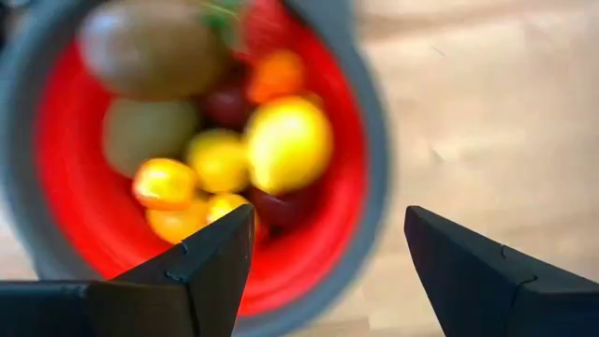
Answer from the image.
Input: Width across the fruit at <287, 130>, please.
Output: Around 1.7 in.
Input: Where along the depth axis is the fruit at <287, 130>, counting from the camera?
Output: Around 6.0 in.
